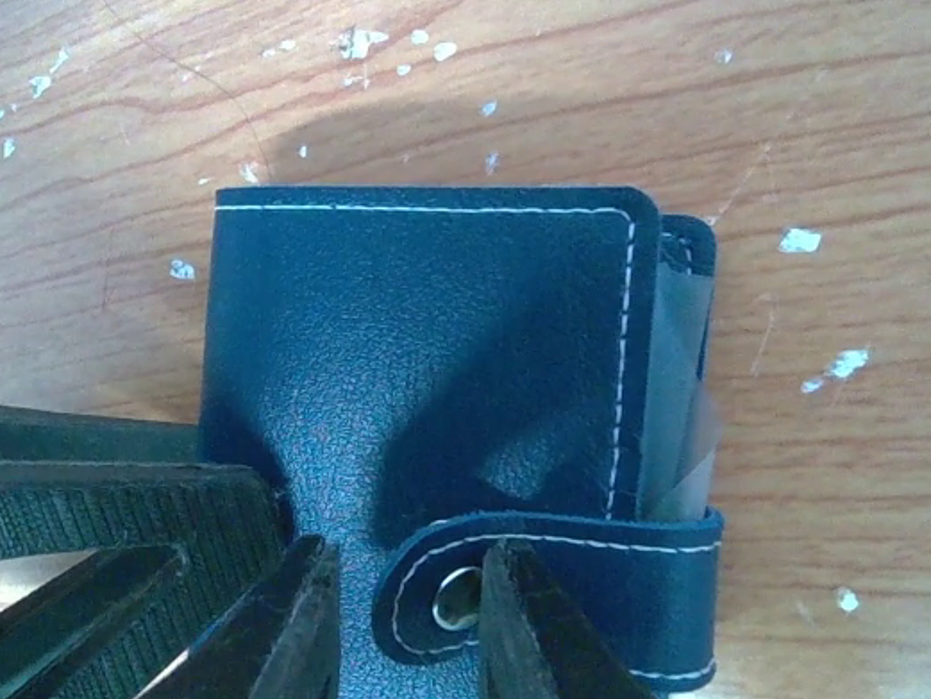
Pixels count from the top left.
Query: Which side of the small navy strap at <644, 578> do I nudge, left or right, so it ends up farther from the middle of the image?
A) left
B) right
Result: A
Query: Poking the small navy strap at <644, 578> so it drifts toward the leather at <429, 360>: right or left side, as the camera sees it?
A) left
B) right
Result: B
